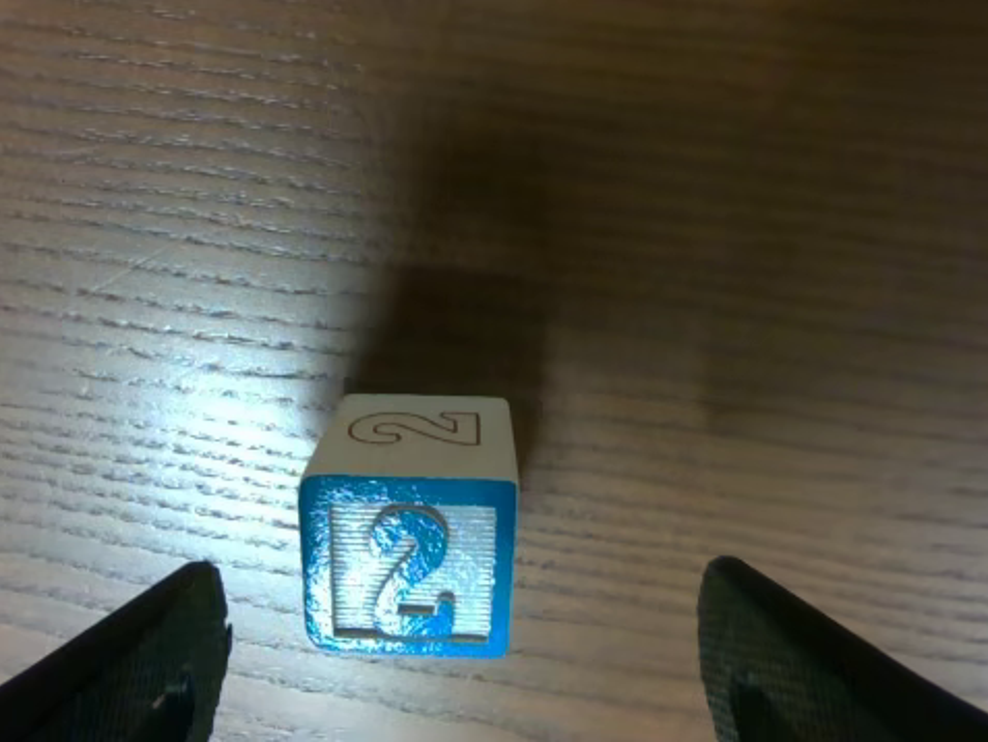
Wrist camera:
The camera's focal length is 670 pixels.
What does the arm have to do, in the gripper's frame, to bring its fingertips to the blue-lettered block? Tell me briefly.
5mm to the left, 21mm up and 2mm forward, gripper frame.

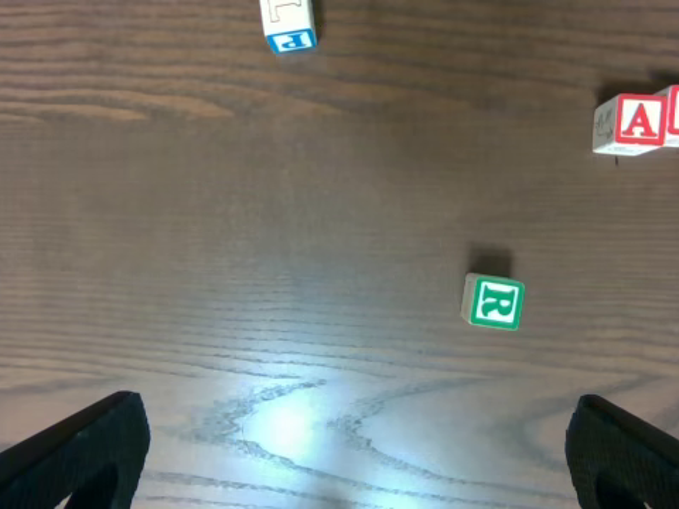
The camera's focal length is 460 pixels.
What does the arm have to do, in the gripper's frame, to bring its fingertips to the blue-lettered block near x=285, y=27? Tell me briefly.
41mm to the left, 74mm up and 242mm forward, gripper frame.

